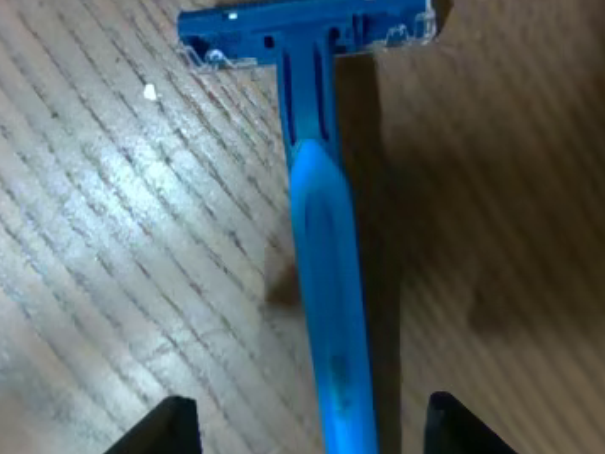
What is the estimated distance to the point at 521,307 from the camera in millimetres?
113

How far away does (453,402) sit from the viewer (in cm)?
8.8

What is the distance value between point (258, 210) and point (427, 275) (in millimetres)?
37

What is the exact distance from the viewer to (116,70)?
0.354 feet

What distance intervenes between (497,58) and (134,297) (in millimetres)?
89

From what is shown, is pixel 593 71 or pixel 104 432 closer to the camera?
pixel 593 71

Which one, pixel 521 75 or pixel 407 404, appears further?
pixel 407 404

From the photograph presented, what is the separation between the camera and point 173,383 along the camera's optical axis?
129mm

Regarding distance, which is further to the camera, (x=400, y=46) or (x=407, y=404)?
(x=407, y=404)

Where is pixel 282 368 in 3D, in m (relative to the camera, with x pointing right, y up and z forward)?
(-0.005, -0.032, 0.124)

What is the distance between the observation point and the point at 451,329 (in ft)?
0.381

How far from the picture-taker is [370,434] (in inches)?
4.38

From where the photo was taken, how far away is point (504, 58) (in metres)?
0.099

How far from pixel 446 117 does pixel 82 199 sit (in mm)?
77

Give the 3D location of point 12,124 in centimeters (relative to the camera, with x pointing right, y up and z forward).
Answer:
(-6.1, 2.1, 11.4)

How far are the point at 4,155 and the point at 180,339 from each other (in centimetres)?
5.5

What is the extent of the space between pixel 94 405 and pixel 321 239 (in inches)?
3.02

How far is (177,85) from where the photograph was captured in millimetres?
107

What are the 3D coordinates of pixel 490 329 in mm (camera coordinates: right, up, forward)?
(39, -21, 115)

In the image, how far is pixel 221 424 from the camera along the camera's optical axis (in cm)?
13.1

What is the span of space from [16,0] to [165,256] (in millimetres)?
58
